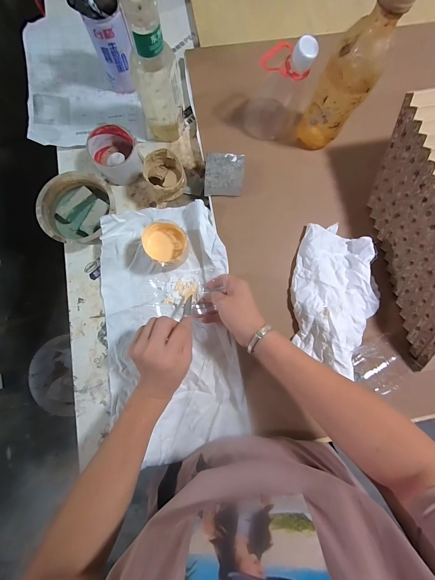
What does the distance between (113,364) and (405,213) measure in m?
0.54

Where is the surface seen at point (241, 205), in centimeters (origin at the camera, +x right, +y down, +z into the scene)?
(4.5, -15.5, 43.6)

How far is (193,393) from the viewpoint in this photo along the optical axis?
40.8 centimetres

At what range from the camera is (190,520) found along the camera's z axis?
0.23 m

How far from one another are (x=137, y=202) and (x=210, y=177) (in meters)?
0.15

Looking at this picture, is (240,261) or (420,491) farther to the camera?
(240,261)

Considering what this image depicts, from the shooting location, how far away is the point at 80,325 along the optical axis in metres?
0.42

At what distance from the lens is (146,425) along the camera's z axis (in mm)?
324

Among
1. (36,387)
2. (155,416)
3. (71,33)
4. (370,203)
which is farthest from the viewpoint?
(36,387)

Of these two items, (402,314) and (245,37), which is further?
(245,37)

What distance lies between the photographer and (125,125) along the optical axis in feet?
1.50

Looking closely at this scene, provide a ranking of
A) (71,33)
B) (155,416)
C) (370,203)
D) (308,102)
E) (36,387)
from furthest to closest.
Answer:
(36,387) > (71,33) > (370,203) > (308,102) > (155,416)

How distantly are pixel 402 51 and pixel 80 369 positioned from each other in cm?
88.0

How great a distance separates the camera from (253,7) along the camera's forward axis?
0.48 metres

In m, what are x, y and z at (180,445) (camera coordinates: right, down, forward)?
(-0.061, 0.260, 0.397)

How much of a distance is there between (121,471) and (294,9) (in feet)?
2.85

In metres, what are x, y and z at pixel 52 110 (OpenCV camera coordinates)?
(-0.315, -0.343, 0.452)

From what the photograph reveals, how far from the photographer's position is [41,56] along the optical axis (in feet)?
1.52

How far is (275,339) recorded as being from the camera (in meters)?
0.32

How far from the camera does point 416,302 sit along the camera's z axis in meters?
0.38

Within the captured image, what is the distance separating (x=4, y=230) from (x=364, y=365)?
5.601ft

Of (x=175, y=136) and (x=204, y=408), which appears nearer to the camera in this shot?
(x=204, y=408)

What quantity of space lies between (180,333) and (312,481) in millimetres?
222
